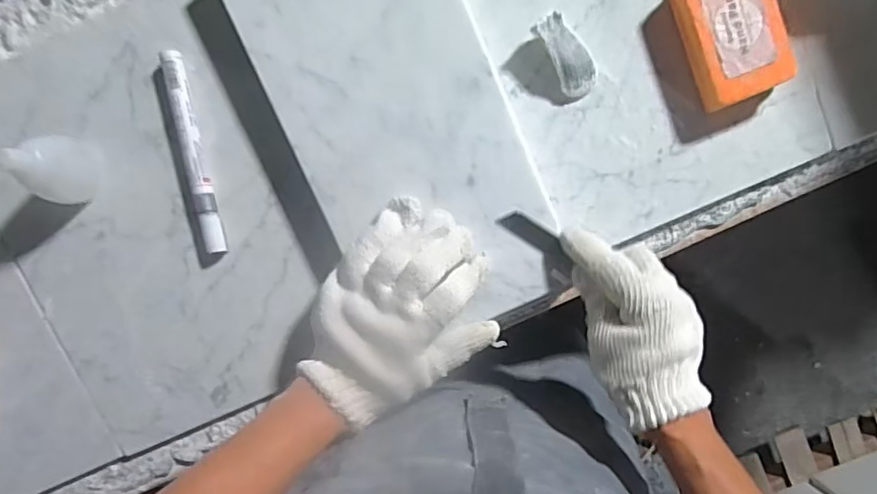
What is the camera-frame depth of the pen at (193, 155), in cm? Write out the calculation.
Edge pixels: (168, 49), (217, 261)
Real span across the view: about 16.1 cm
Apparent span = sqrt((217 - 168)^2 + (261 - 49)^2) = 218 px
Focal length: about 590 px
Depth = focal length * real span / apparent span = 590 * 16.1 / 218 = 43.6 cm
